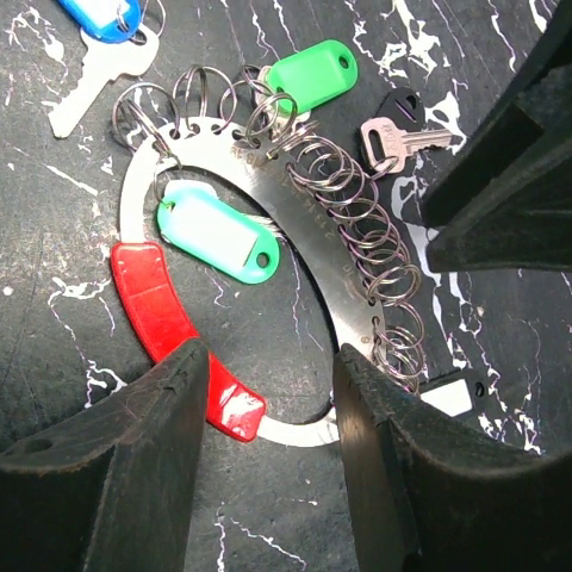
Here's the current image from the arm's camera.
If this photo were flipped left-to-right, would the blue-headed key located at (105, 24) appear to the left or right of the green tag located at (203, 227)?
(A) right
(B) left
Answer:
(A)
In this frame rotated by 180 degrees, is the blue-headed key located at (105, 24) to the left or right of the green tag located at (203, 227)?
(A) left
(B) right
Answer:
(B)
Discarding the one that sits lower in the picture, which of the green tag located at (203, 227) or the blue-headed key located at (105, 24) is kept?
(A) the blue-headed key
(B) the green tag
Answer:
(A)
If a printer prints this photo starting from its top edge, which of the blue-headed key located at (105, 24) or the green tag located at (203, 227) gets printed first?
(A) the green tag
(B) the blue-headed key
Answer:
(B)
